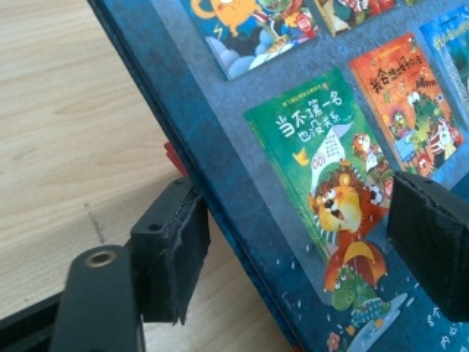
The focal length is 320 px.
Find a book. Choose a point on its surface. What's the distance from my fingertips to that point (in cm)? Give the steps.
Where the fingertips would meet: at (292, 197), depth ≈ 11.4 cm
Book: at (416, 119), depth ≈ 11.6 cm
Forward = object depth - fingertip depth = 11.6 - 11.4 = 0.2 cm
Right of the fingertips ≈ 4.6 cm
Down from the fingertips ≈ -2.8 cm
Total distance = √(forward² + right² + down²) = √(0.2² + 4.6² + (-2.8)²) = 5.4 cm
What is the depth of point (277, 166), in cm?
8.5
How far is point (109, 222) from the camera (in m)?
0.195
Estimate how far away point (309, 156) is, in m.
0.089
